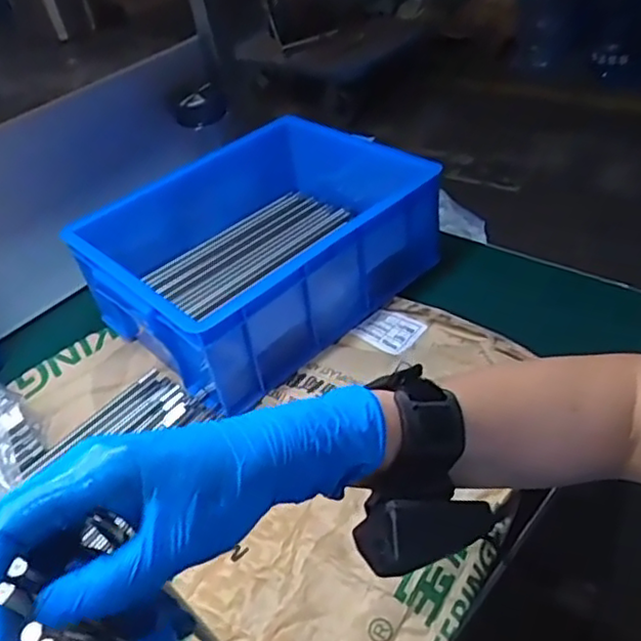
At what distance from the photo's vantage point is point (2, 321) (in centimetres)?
78.3

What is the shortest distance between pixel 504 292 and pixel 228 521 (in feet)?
1.850

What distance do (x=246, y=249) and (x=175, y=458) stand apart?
1.888ft

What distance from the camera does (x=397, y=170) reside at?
773 millimetres

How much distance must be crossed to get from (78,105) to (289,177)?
26.5 cm

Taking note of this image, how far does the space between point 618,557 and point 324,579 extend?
0.751 metres

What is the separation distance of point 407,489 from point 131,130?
0.651m

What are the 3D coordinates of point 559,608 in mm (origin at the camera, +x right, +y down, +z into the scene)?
(385, 465, 1080)

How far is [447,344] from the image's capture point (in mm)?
657

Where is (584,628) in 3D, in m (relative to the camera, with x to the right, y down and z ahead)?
(0.422, 0.492, 1.072)

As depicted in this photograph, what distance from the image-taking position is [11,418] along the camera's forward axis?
2.050 ft

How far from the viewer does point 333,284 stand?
68.0 centimetres

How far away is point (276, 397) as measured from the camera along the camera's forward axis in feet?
2.161

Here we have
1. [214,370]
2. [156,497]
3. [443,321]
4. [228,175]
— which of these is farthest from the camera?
[228,175]

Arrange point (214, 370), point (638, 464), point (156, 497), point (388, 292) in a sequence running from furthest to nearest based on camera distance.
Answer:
point (388, 292) > point (214, 370) > point (638, 464) > point (156, 497)

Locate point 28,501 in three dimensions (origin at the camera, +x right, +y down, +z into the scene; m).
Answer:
(-0.102, 0.063, 0.235)

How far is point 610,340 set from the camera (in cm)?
72.1

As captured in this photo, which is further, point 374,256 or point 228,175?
point 228,175

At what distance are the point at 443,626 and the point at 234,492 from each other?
0.880 ft

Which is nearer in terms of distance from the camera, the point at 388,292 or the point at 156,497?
the point at 156,497

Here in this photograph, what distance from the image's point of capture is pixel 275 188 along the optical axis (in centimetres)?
86.9

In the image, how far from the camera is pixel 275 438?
0.283 m

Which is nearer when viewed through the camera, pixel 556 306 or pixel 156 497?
pixel 156 497
